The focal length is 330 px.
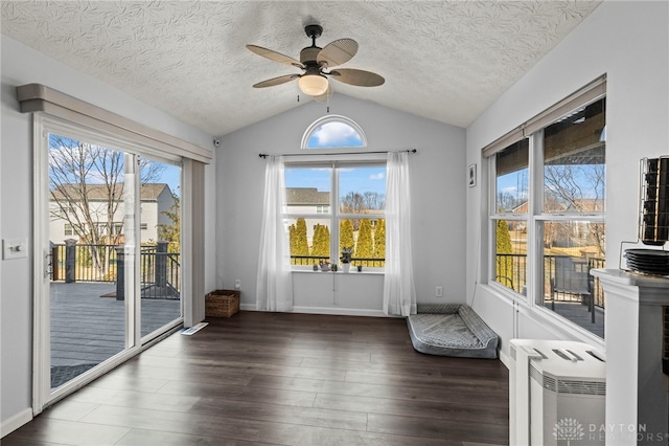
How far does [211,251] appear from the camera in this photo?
4.77 m

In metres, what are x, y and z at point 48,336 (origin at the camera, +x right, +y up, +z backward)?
(-2.06, -0.82, -2.36)

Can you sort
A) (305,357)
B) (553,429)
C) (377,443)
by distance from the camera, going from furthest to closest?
(305,357), (377,443), (553,429)

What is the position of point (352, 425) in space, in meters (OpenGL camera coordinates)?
(0.12, -1.32, -2.13)

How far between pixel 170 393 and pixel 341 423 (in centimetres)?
135

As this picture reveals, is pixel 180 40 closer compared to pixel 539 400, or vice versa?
pixel 539 400

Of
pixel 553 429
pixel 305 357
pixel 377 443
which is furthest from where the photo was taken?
pixel 305 357

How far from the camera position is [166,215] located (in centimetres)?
383

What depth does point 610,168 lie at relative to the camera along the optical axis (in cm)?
172

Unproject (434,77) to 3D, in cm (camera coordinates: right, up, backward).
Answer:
(98, 141, -320)

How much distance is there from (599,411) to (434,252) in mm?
3081

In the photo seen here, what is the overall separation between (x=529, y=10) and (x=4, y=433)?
408 centimetres

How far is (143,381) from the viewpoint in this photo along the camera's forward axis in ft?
8.86

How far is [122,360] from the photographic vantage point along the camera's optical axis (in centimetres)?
306

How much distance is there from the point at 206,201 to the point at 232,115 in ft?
4.04

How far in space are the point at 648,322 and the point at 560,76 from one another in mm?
1748

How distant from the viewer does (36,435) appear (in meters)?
2.04

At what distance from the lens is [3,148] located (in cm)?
201

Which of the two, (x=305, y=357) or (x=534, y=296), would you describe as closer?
(x=534, y=296)

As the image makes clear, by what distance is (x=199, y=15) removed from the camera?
232 centimetres

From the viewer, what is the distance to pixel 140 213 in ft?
11.0

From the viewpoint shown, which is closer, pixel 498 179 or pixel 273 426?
pixel 273 426

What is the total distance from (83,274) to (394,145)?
12.2 ft
